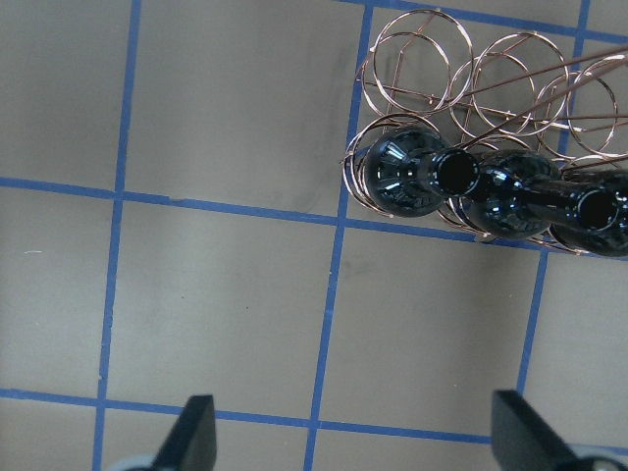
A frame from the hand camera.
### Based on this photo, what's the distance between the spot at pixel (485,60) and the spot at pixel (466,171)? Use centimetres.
~30.1 cm

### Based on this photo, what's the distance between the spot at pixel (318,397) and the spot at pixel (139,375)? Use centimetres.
~20.5 cm

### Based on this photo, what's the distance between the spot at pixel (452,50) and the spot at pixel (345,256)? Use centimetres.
~25.4 cm

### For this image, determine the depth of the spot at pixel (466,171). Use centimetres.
The depth is 25.6 cm.

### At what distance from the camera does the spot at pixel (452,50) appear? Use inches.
19.4 in or so.

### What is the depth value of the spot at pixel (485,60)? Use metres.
Depth: 0.495 m.

